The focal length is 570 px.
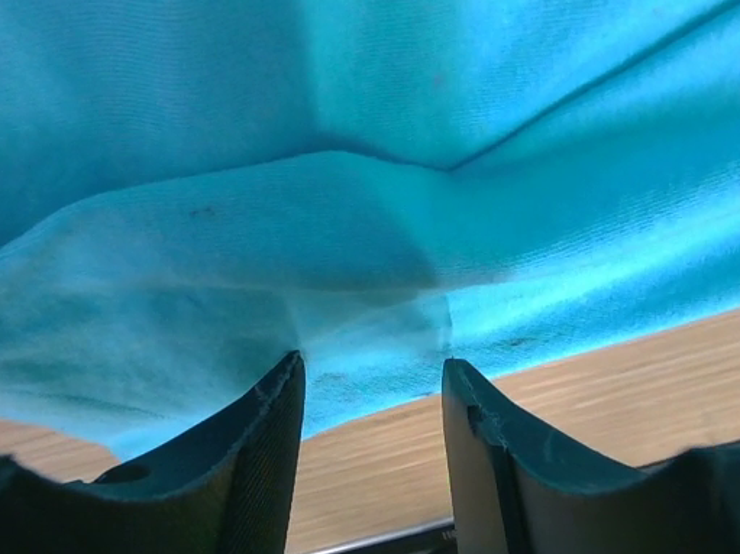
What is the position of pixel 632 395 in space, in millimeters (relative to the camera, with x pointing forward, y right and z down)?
(222, 105, 48)

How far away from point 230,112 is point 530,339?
0.101 metres

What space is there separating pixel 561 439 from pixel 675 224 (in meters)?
0.063

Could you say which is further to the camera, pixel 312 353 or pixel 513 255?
pixel 312 353

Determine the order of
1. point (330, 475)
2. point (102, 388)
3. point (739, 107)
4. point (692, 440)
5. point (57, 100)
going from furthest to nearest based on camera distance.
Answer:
point (692, 440) → point (330, 475) → point (102, 388) → point (739, 107) → point (57, 100)

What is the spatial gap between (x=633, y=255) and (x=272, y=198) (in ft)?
0.279

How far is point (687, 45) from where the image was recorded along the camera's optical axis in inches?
4.17

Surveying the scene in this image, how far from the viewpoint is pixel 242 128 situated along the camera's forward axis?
10.3 cm

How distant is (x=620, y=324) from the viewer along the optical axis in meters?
0.157

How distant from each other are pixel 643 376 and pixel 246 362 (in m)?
0.149

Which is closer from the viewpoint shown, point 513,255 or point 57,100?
point 57,100

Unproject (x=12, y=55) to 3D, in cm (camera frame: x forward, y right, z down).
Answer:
(8.6, -5.3, -3.3)

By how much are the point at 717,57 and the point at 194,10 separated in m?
0.096

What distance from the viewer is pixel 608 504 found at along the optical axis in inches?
1.72

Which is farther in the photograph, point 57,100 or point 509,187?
point 509,187

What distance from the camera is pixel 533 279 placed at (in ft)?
0.436

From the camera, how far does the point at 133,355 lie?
135 mm

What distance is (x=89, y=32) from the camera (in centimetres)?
8.6

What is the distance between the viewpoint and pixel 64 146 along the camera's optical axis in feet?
0.327

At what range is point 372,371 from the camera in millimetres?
159

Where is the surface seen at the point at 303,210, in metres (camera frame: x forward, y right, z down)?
(0.110, -0.013, -0.013)

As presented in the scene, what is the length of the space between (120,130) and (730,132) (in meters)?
0.119

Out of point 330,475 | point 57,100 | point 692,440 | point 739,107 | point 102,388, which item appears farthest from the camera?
point 692,440
